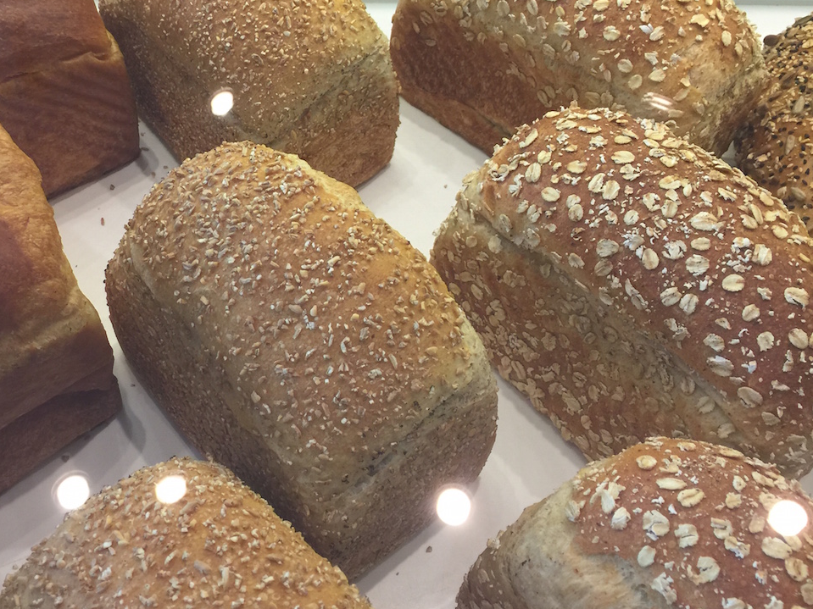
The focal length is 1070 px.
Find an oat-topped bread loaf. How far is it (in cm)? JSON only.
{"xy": [301, 348], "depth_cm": 45.6}
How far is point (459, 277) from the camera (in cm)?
56.7
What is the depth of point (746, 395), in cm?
46.6
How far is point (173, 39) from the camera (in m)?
0.61
